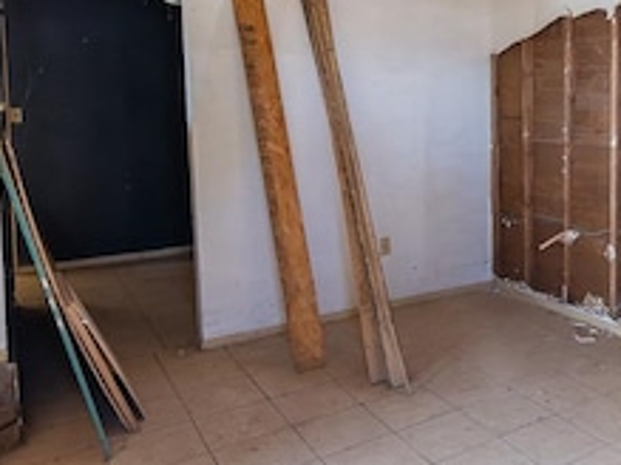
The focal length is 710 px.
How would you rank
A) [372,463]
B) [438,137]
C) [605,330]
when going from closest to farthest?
[372,463]
[605,330]
[438,137]

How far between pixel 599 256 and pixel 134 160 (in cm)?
434

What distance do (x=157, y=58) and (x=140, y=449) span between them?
14.7ft

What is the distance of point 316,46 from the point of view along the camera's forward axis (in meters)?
4.52

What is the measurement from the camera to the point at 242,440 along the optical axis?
325cm

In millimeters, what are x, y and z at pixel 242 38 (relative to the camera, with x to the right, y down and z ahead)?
(-332, -1121, 4362)

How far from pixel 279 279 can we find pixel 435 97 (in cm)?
168

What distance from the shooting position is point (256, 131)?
4442 millimetres

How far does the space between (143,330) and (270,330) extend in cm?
85

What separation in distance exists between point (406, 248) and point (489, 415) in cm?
201

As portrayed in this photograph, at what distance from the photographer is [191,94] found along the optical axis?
4410 mm

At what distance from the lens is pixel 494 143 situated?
520cm

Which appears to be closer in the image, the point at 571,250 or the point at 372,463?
the point at 372,463

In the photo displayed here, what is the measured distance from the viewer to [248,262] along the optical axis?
4609mm

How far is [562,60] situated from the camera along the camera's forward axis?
4427 mm

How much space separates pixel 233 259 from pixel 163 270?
2.21 meters

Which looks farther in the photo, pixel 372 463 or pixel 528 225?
pixel 528 225

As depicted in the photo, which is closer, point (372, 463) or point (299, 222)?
point (372, 463)

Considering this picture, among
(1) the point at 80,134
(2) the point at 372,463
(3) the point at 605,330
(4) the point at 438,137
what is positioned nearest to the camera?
(2) the point at 372,463

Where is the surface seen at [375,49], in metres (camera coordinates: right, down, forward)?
(0.48, -1.21, 4.79)

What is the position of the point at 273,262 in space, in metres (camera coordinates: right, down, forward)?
(-0.17, 0.19, 4.66)

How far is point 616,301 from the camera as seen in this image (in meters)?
4.17

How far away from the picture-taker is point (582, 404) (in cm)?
322
